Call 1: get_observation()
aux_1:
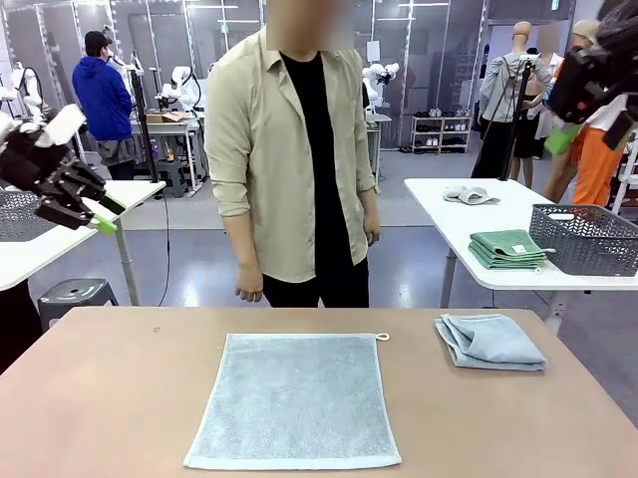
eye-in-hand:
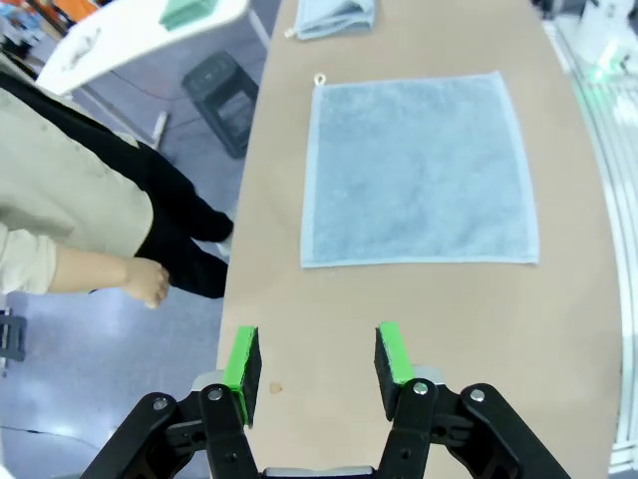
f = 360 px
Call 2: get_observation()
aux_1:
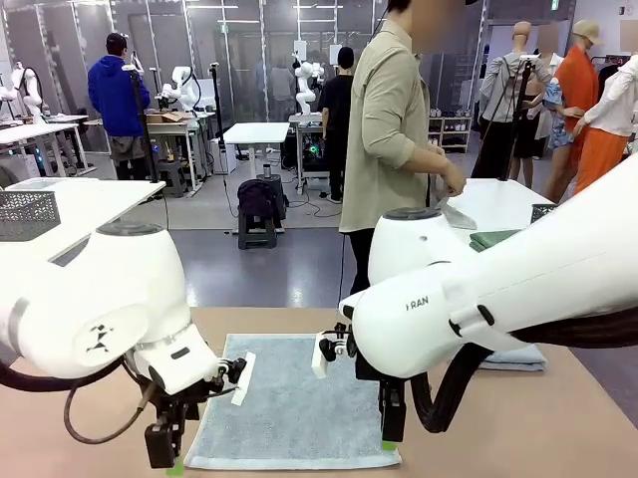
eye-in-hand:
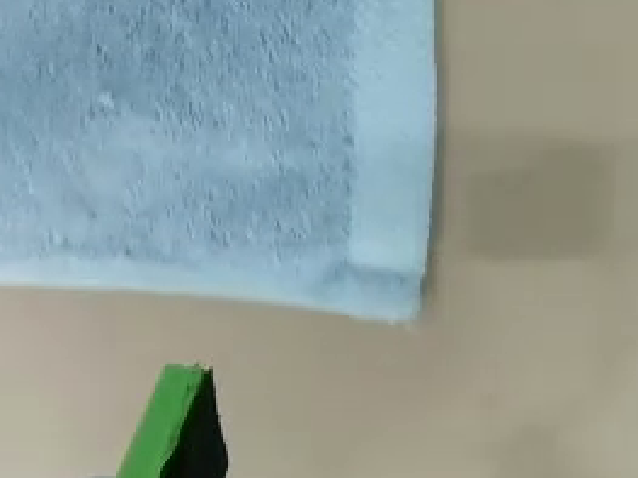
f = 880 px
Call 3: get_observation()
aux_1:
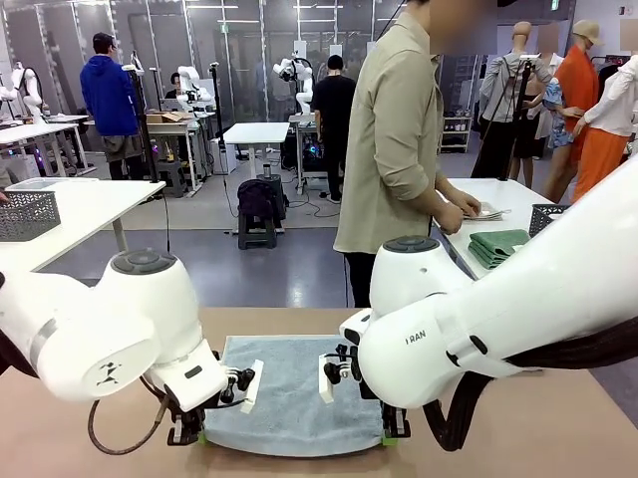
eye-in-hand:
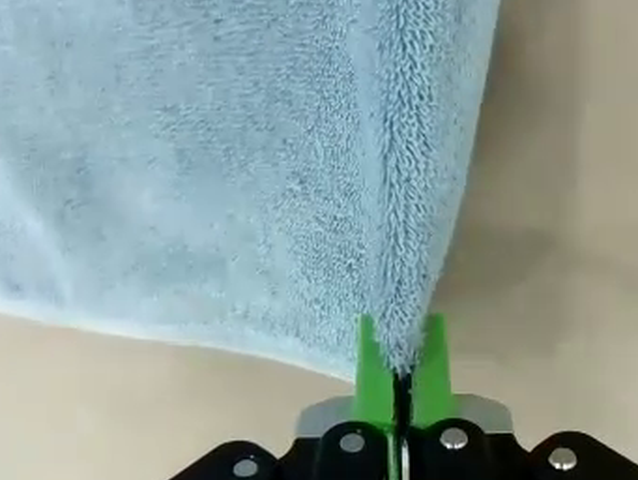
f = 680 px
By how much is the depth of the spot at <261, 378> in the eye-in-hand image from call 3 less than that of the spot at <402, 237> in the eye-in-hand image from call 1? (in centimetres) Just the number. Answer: 29.9
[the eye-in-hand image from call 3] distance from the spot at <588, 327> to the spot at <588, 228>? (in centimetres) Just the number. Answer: 3.0
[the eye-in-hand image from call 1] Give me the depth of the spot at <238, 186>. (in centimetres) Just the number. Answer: 175.9
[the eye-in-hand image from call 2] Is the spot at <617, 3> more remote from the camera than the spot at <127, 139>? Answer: No.
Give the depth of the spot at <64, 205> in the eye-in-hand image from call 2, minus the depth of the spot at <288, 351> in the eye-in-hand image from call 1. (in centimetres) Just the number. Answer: -28.9
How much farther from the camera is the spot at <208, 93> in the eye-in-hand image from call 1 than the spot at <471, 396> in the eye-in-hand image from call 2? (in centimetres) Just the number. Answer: 118.8
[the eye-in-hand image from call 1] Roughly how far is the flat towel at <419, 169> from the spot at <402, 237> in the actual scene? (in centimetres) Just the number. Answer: 11.0
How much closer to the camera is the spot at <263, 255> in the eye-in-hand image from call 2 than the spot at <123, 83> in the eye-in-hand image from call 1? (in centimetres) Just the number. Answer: 228.2
